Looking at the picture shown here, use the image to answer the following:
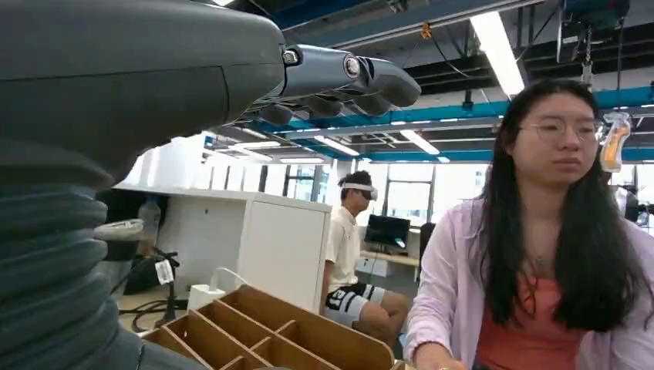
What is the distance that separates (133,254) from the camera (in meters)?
0.626

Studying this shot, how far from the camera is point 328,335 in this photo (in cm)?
27.1

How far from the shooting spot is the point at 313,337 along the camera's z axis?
280mm

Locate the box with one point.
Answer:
(271,332)

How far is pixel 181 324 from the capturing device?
311 mm
